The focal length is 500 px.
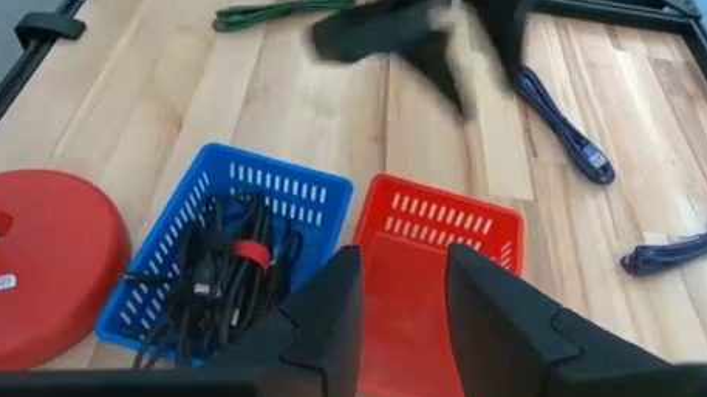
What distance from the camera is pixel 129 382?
3.5cm

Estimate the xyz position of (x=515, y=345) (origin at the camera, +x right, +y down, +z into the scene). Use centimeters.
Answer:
(2.3, 2.1, 7.1)

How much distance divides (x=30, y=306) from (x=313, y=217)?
0.626ft

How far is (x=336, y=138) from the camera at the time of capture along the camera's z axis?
1.508 ft

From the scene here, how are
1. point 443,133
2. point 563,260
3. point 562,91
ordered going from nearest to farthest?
point 563,260
point 443,133
point 562,91

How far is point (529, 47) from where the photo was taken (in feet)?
1.903

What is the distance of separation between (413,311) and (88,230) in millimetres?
234

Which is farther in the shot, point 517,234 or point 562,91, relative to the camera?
point 562,91

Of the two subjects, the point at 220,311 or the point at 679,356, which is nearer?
the point at 220,311

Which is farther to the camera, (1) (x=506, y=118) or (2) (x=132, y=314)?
(1) (x=506, y=118)

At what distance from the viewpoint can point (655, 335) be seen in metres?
0.381

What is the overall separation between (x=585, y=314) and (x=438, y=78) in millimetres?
220

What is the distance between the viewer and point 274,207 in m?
0.383

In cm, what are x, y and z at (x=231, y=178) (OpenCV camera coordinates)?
(-9.1, -1.5, 37.7)

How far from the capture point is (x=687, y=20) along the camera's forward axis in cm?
62.5

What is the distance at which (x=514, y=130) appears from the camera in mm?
494

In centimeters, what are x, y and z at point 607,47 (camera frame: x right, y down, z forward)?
(31.2, -18.6, 59.9)

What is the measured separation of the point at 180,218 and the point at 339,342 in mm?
299

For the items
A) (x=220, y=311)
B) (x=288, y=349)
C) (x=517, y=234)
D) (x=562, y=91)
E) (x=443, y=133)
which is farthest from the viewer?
(x=562, y=91)

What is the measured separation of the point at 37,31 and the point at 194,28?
0.148 metres

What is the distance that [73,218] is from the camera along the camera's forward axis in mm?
349

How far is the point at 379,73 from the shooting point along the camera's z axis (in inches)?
20.43

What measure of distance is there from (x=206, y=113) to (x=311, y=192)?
155 mm
